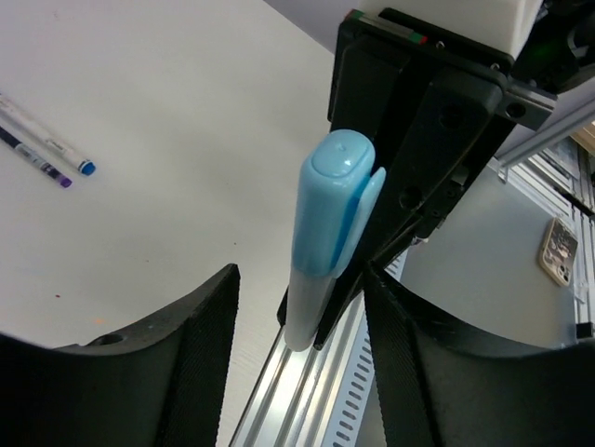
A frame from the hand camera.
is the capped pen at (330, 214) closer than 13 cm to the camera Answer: yes
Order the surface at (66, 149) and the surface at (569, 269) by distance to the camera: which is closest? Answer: the surface at (66, 149)
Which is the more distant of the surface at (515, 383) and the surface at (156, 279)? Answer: the surface at (156, 279)
